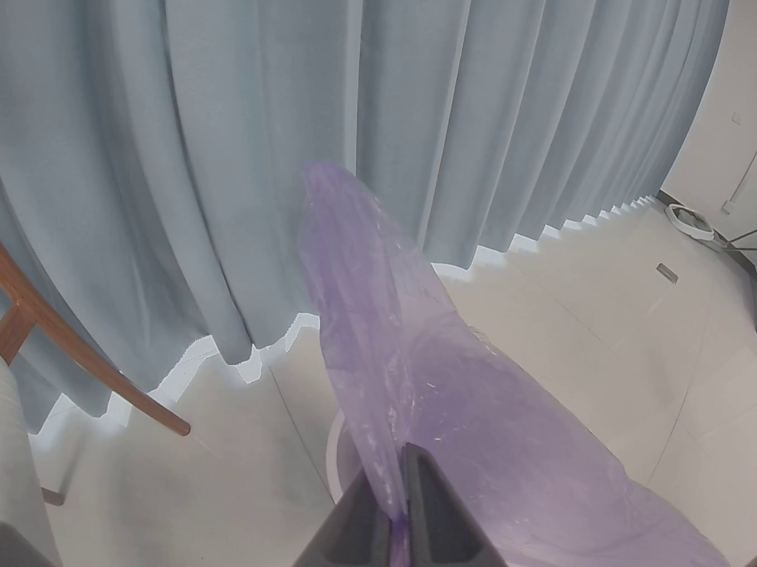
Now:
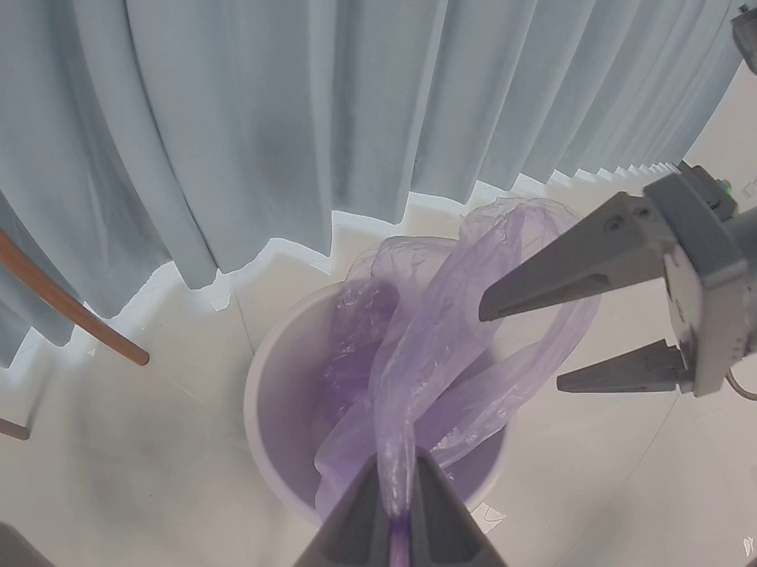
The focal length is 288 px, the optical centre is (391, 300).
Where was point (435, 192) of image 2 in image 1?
[442, 260]
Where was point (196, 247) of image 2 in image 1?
[234, 325]
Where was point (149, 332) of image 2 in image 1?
[186, 404]
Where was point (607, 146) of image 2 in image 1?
[591, 195]
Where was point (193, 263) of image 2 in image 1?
[231, 339]
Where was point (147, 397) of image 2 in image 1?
[190, 465]
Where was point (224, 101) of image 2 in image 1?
[264, 200]
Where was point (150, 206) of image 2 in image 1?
[198, 293]
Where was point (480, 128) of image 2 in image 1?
[479, 203]
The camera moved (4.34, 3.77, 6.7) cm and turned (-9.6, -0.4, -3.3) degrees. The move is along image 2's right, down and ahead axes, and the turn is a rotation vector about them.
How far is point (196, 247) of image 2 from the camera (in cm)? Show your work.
Match in image 1: (234, 325)
Lens distortion: too large to triangulate
Depth ≈ 41.4 cm
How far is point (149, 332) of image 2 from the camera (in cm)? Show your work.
Match in image 1: (186, 404)
Lens distortion: too large to triangulate
Depth ≈ 44.3 cm
